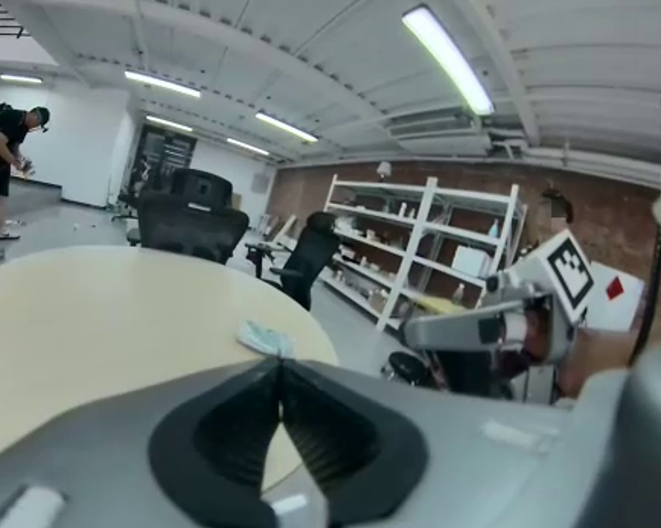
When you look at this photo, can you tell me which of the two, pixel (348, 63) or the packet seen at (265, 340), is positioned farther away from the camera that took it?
Pixel (348, 63).
